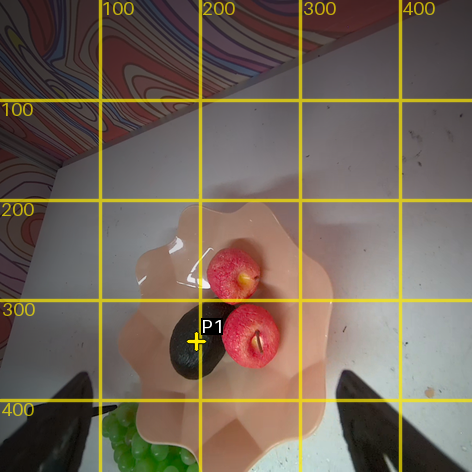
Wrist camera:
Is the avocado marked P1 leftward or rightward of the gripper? left
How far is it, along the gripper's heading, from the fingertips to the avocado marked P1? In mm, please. 141
